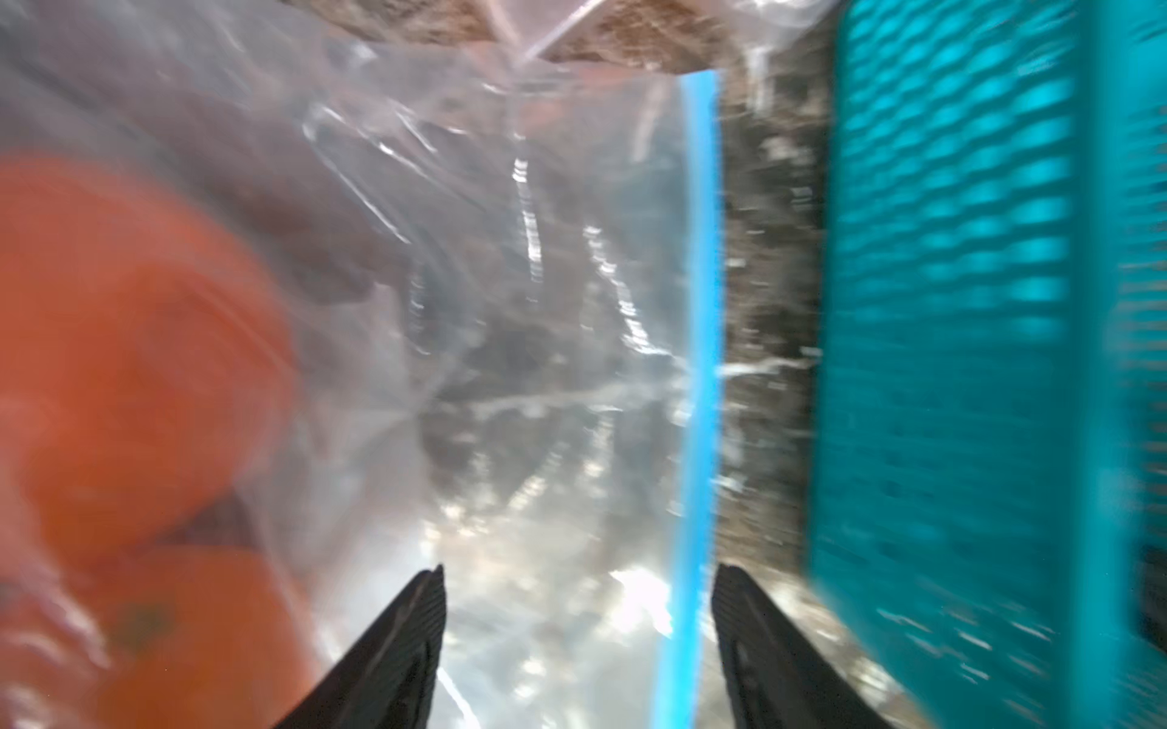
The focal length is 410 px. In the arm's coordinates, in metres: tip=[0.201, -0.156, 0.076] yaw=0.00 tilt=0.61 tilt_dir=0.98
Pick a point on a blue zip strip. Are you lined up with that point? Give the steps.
Blue zip strip: at (698, 316)
Where the gripper would land, going straight down: (512, 501)
Offset right in the picture ≈ 0.083 m
Offset up in the picture ≈ 0.068 m
Picture right, in the arm's axes = (cos(yaw), sin(yaw)) = (cos(0.00), sin(0.00)) = (1.000, 0.000)
Picture up, in the arm's axes = (-sin(yaw), cos(yaw)) = (0.000, 1.000)
Move = offset right * picture right + offset up * picture up = 0.083 * (1.000, 0.000) + 0.068 * (0.000, 1.000) = (0.083, 0.068) m
New position = tip + move = (0.201, -0.156) + (0.083, 0.068) = (0.284, -0.088) m
Distance to move = sqrt(0.083^2 + 0.068^2) = 0.107 m
Lined up (within 0.02 m)? 0.107 >= 0.02, so no
